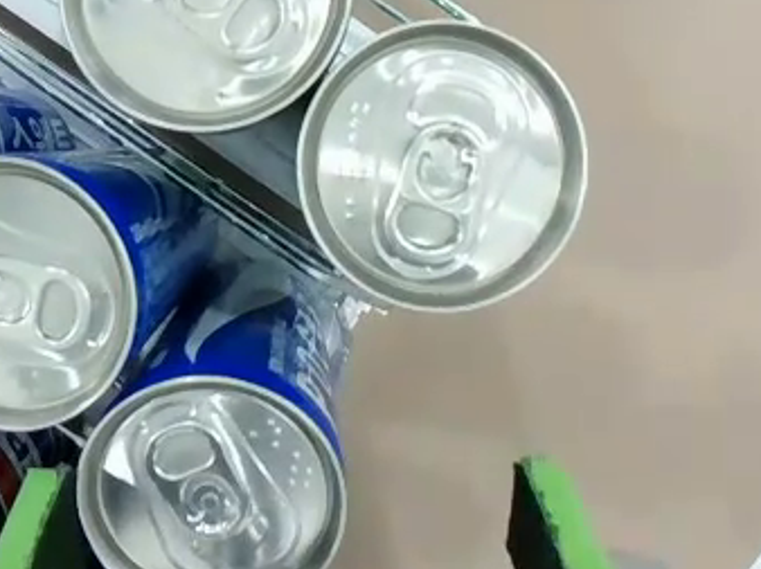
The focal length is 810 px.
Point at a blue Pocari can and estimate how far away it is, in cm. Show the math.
Pixel: (212, 473)
Edge pixels: (90, 436), (339, 442)
Apparent span = sqrt((339 - 90)^2 + (442 - 436)^2) = 249 px
Real span: about 4.6 cm
Depth = focal length * real span / apparent span = 810 * 4.6 / 249 = 15.0 cm
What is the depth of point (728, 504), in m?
0.300
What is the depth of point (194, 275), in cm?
21.4
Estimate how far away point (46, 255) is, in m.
0.143
